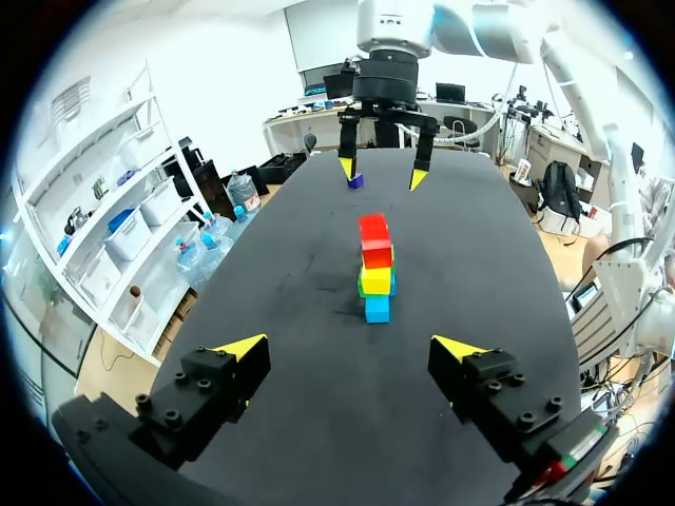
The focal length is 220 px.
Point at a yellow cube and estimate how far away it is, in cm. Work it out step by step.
Pixel: (375, 279)
Edges: (361, 280), (390, 280)
Span in pixels = 390 - 361 = 29 px
Physical span ≈ 3.3 cm
Depth = focal length · physical span / span in pixels = 220 · 3.3 / 29 = 25.0 cm
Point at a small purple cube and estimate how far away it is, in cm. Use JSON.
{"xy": [360, 181], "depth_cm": 55.5}
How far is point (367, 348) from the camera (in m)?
0.27
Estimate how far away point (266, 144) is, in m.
2.62
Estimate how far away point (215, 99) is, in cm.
166.3
